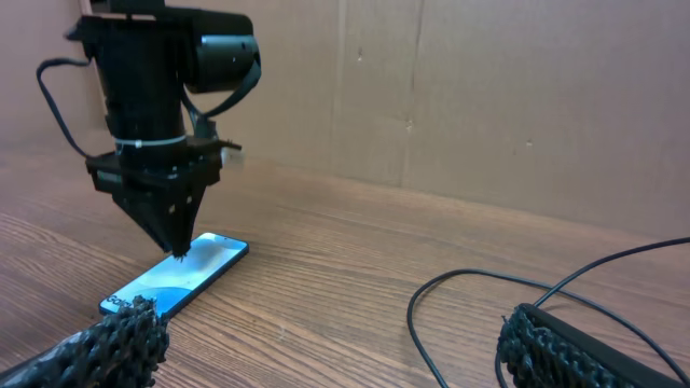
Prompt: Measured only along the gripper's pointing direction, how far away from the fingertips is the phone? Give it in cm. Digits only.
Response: 23.3

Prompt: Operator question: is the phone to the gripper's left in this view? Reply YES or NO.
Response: YES

